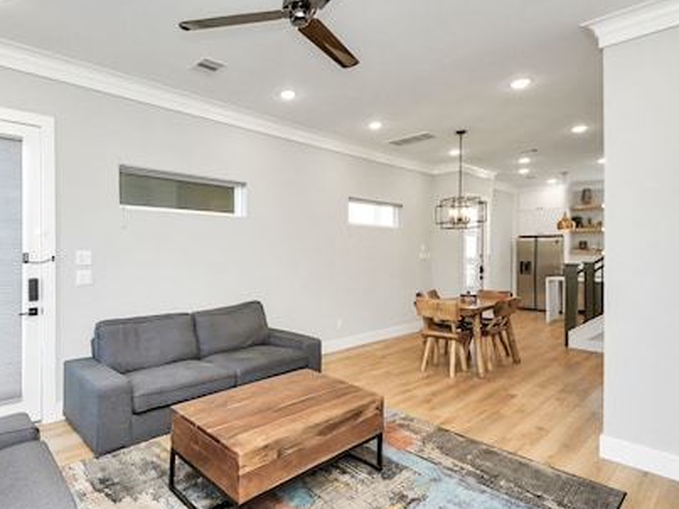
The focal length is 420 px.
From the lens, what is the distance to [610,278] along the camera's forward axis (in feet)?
10.3

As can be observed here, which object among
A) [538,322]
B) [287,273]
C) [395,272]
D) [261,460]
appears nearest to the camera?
[261,460]

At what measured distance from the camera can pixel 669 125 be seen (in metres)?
2.90

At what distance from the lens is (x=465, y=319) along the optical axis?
16.8ft

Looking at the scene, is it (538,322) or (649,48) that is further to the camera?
(538,322)

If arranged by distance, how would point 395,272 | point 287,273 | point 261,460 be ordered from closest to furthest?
point 261,460
point 287,273
point 395,272

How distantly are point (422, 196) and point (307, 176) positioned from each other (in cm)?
274

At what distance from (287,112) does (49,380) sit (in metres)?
3.40

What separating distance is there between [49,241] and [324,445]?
253cm

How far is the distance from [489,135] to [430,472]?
14.2 feet

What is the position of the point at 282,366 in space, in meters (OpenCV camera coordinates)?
(-0.54, 1.00, 3.72)

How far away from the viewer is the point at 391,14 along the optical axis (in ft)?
8.86

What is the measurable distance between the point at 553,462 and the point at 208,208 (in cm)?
353

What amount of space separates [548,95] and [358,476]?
3.81 metres

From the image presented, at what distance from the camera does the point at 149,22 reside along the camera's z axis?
2.58 metres

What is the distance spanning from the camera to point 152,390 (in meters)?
2.82

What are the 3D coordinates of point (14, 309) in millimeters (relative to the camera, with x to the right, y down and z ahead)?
(-2475, 417, 2849)

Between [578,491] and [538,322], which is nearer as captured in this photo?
[578,491]

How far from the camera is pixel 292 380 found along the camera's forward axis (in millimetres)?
2870

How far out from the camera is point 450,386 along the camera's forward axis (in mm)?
4430

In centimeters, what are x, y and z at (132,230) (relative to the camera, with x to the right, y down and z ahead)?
(-188, -22, 351)

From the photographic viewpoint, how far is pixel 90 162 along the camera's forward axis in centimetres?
322

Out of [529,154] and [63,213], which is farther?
[529,154]
